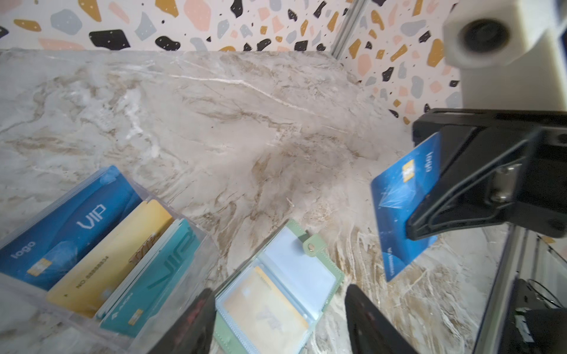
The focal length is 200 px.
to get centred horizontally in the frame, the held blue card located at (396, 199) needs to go left.
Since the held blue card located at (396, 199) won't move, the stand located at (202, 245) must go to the right in the image to meet it.
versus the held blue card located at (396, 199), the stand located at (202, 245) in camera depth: farther
